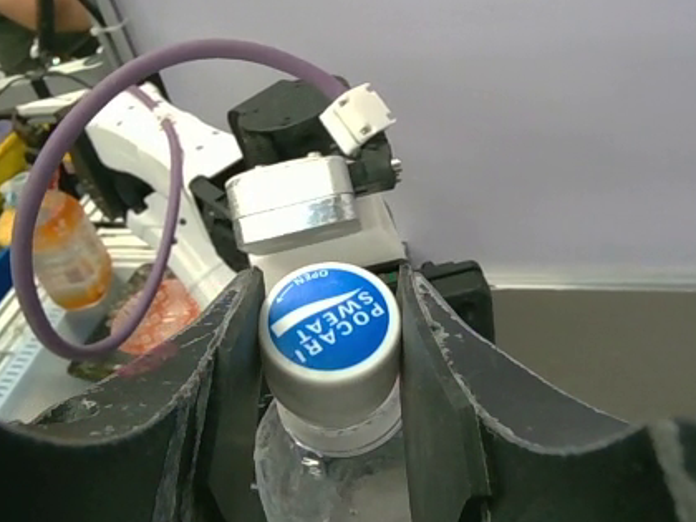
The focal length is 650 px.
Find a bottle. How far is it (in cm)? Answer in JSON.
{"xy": [328, 449], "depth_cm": 14.1}
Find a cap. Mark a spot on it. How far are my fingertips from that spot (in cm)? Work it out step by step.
Where the fingertips would meet: pixel (333, 286), depth ≈ 14.9 cm
Cap: pixel (328, 333), depth ≈ 12.6 cm
Ahead = object depth - fingertip depth = 12.6 - 14.9 = -2.3 cm
Right of the fingertips ≈ 0.0 cm
Down from the fingertips ≈ 0.6 cm
Straight-line distance = sqrt(ahead^2 + right^2 + down^2) = sqrt((-2.3)^2 + 0.0^2 + 0.6^2) = 2.4 cm
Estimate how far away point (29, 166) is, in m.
2.749
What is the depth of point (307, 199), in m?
0.211
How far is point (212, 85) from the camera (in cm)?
79.7
